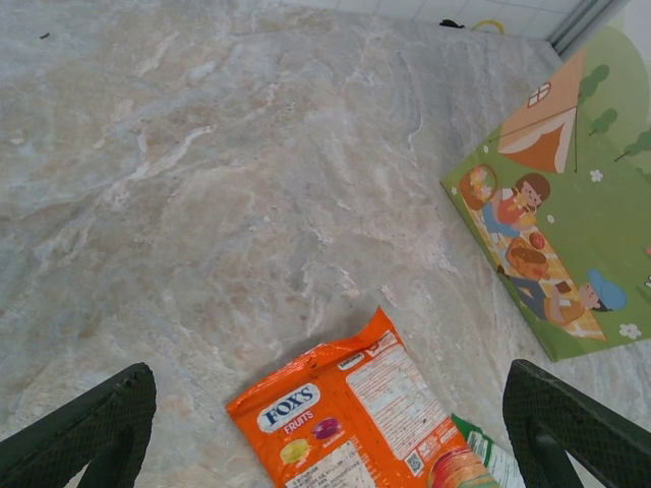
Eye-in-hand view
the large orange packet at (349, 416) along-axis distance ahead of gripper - 10.8 cm
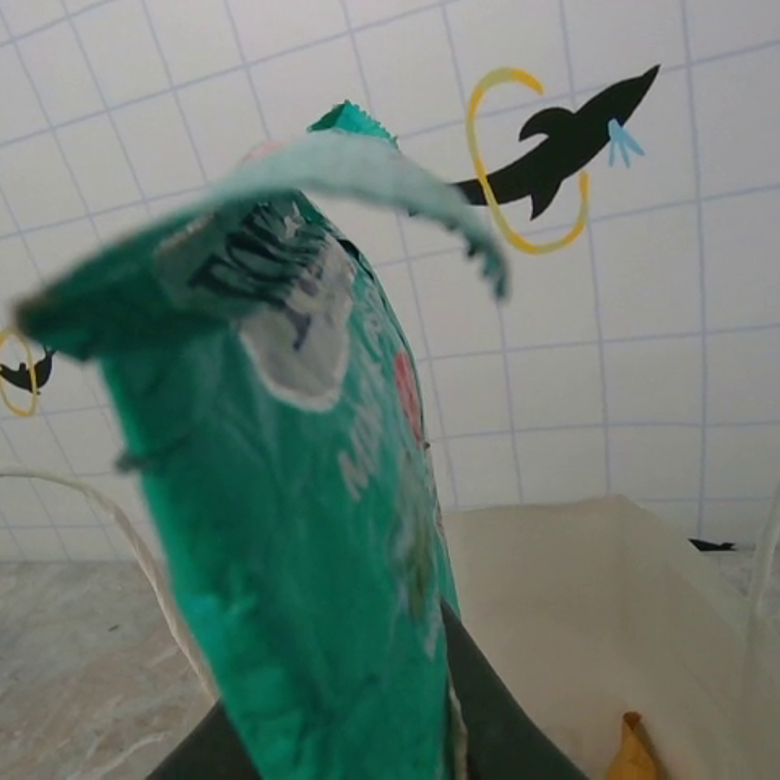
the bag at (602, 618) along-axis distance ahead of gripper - 21.8 cm
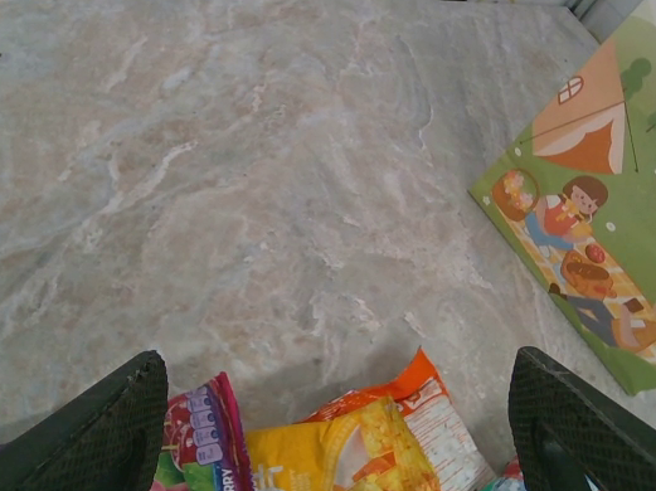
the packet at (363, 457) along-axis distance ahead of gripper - 8.0 cm
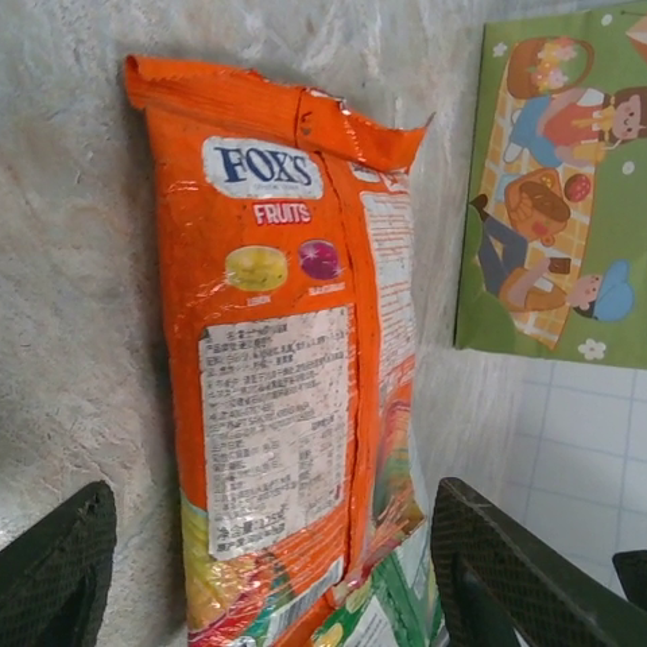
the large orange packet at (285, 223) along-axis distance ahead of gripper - 5.9 cm
